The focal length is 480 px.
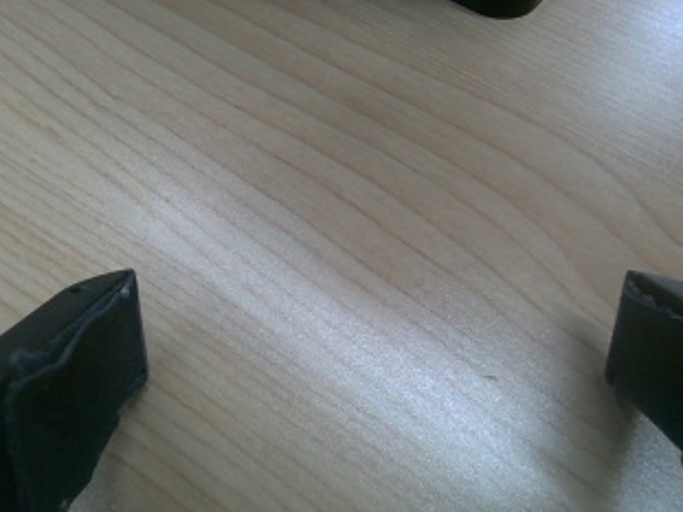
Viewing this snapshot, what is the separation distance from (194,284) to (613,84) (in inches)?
5.00

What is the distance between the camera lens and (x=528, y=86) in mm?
136

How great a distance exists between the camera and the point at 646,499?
90 millimetres

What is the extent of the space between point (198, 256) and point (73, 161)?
0.045 m

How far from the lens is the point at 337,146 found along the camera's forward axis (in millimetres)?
126

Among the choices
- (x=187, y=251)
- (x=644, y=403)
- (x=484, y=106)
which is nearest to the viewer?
(x=644, y=403)

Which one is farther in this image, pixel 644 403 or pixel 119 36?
pixel 119 36

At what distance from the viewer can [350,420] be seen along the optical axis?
95 mm

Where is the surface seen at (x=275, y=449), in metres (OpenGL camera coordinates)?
(-0.013, -0.038, -0.092)

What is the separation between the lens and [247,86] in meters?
0.134

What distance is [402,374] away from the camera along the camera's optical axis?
0.325 feet

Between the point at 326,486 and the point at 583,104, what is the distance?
119 millimetres

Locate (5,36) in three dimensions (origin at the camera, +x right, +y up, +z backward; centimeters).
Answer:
(-10.2, 6.6, -14.1)

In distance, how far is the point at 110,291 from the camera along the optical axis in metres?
0.076

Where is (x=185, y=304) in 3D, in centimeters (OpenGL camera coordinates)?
(-3.5, -1.1, -10.5)

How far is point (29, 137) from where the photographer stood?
0.412 ft

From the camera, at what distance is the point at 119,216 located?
115 mm

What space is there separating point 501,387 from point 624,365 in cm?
2.4

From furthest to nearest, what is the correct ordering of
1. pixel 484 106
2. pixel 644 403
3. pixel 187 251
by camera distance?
pixel 484 106 > pixel 187 251 > pixel 644 403

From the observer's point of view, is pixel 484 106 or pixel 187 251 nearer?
pixel 187 251

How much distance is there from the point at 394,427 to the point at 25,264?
9.2 cm

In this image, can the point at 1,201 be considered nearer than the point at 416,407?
No

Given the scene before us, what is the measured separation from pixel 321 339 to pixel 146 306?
0.132 feet
